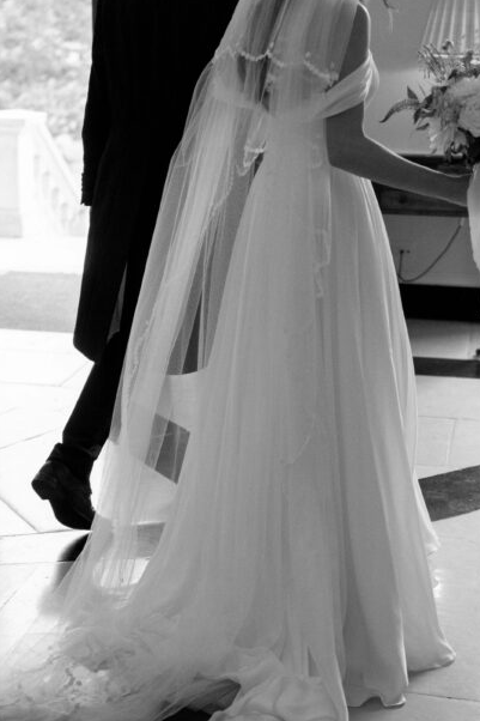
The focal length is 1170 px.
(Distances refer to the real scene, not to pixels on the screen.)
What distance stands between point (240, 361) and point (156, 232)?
399 millimetres

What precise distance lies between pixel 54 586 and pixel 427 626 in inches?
39.2

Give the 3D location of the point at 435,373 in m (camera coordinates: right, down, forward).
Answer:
(0.86, 0.06, 5.14)

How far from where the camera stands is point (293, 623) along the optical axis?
2.48m

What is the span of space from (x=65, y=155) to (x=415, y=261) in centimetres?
1159

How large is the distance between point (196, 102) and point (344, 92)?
0.37 metres

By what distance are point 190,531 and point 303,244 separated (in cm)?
67

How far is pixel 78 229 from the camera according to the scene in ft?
39.7

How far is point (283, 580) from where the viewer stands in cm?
250

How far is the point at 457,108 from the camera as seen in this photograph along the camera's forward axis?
2.65 metres

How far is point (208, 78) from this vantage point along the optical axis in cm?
255

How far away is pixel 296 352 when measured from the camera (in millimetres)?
2477

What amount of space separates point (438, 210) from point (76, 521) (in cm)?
303

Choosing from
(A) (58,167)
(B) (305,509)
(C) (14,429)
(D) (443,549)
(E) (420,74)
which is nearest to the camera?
(B) (305,509)

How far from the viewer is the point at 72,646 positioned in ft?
8.58

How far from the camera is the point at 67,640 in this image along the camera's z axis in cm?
264

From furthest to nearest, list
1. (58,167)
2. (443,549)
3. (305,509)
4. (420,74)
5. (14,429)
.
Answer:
(58,167)
(420,74)
(14,429)
(443,549)
(305,509)

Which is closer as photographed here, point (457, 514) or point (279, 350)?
point (279, 350)

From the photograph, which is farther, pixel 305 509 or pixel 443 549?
pixel 443 549

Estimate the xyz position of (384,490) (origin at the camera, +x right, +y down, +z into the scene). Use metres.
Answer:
(0.32, 0.28, 2.57)

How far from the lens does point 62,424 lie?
440cm

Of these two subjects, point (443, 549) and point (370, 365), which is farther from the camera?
point (443, 549)

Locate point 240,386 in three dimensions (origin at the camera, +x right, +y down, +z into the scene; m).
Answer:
(0.00, 0.05, 2.52)
